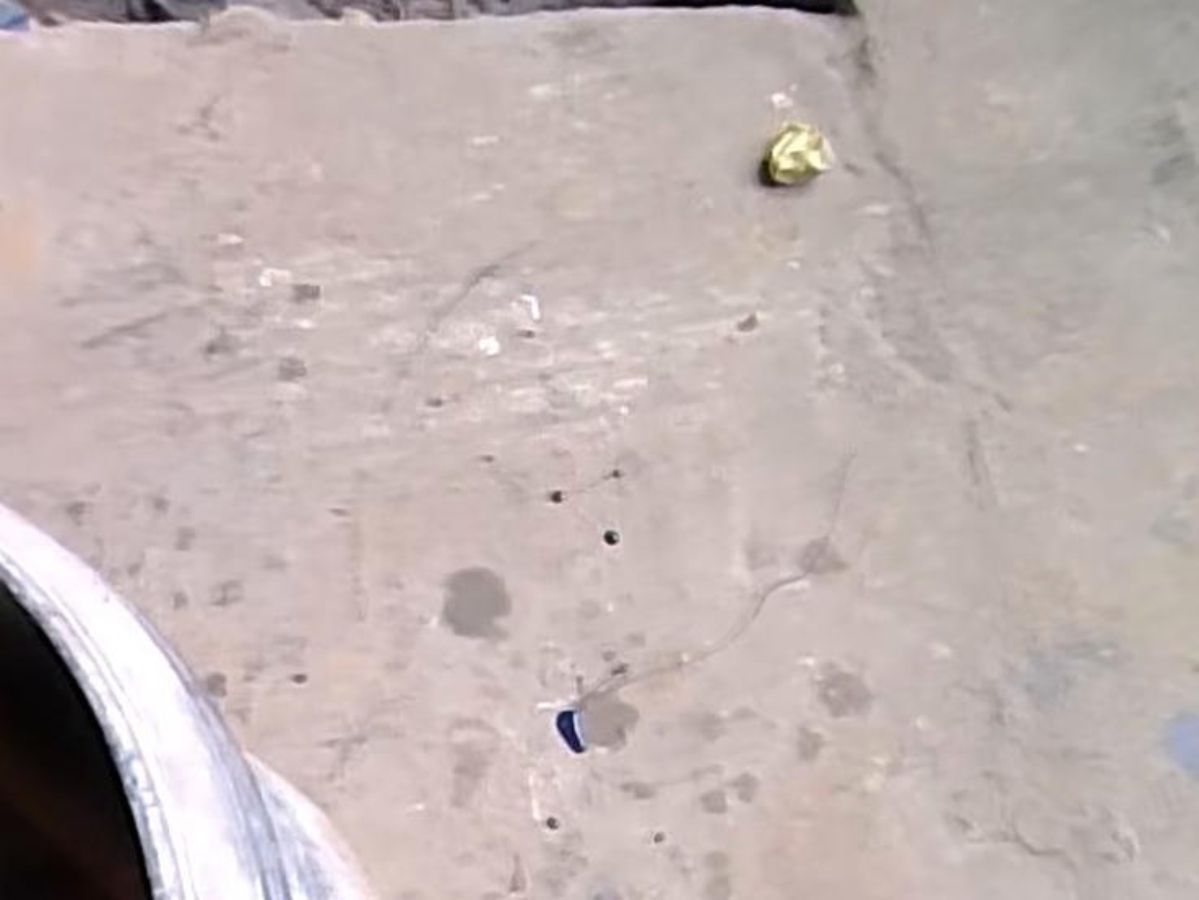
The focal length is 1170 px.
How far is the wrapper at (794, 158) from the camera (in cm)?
71.9
